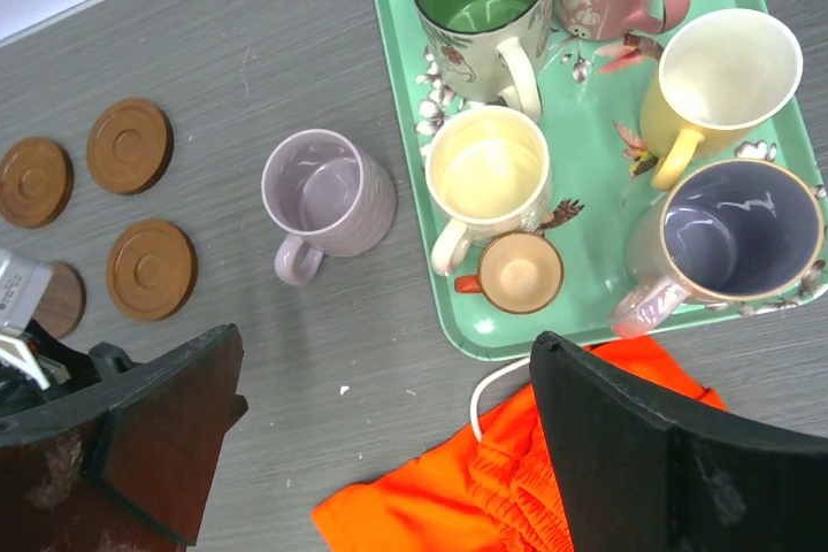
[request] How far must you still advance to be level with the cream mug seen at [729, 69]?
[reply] Approx. 25.6 cm
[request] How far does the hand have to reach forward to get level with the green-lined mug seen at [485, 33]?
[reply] Approx. 27.8 cm
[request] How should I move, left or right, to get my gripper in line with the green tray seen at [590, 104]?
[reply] Right
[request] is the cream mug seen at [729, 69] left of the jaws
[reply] No
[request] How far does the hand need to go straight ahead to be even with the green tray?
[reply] Approx. 31.5 cm
